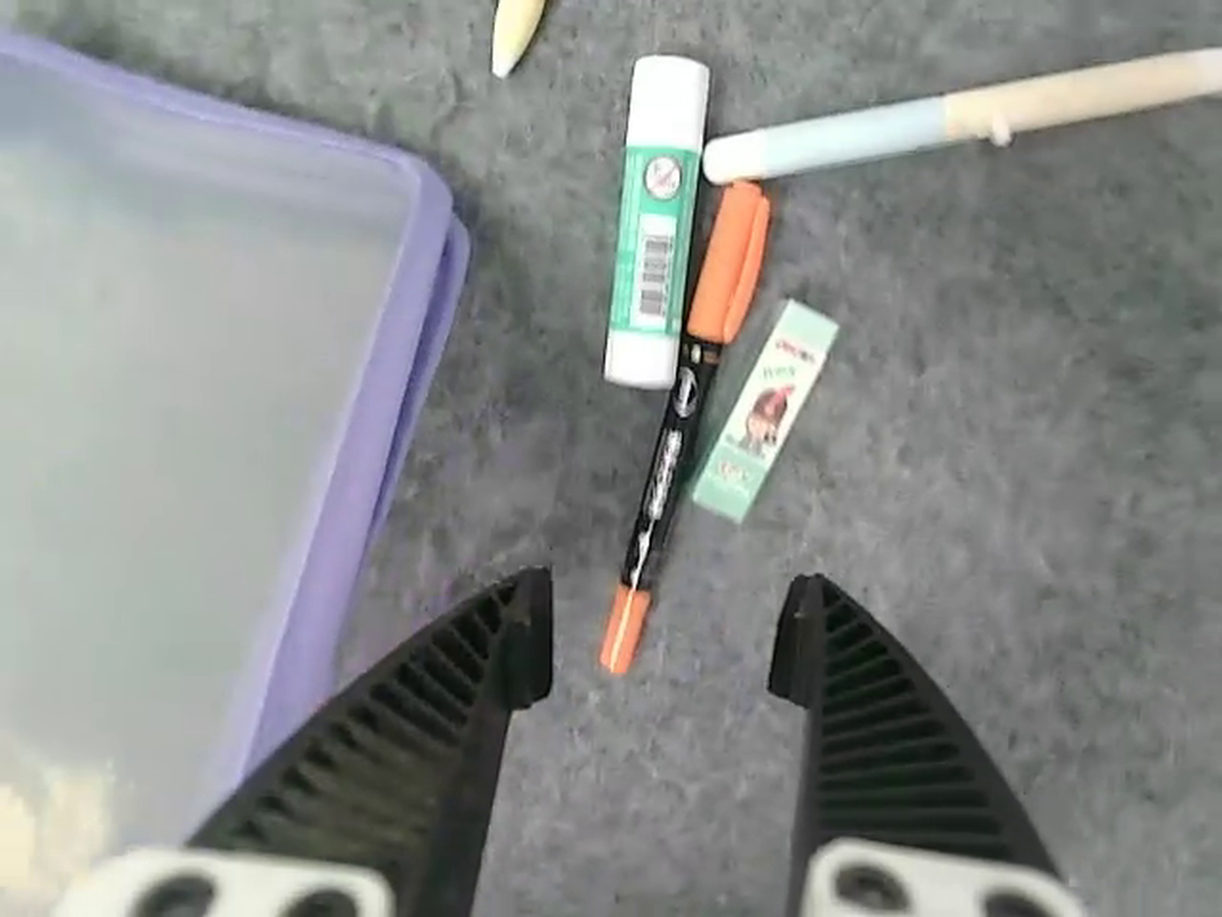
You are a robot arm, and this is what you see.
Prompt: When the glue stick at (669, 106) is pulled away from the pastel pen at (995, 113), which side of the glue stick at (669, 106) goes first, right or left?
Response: left

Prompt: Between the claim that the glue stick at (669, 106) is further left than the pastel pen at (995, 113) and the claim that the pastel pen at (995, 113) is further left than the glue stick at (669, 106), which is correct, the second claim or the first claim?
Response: the first claim

